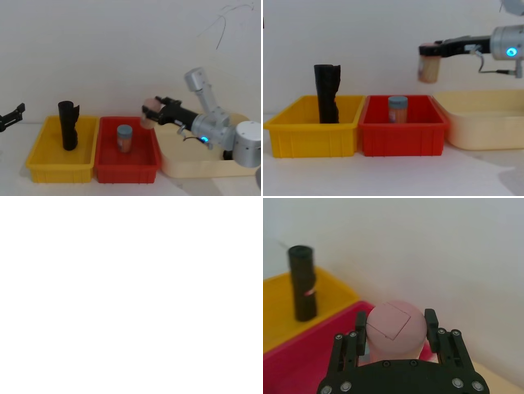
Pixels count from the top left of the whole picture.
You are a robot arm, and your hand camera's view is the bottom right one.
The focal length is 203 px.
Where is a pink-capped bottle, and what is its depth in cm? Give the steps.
Pixel: (394, 328)
Endpoints: (367, 332), (426, 327)
Apparent size = √((426 − 367)² + (332 − 327)²) = 59 px
Physical size ≈ 4.7 cm
Distance = focal length × physical size ÷ apparent size = 203 × 4.7 ÷ 59 = 16.2 cm
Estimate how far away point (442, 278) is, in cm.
31.4
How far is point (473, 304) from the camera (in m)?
0.289
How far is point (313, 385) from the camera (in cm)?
26.8
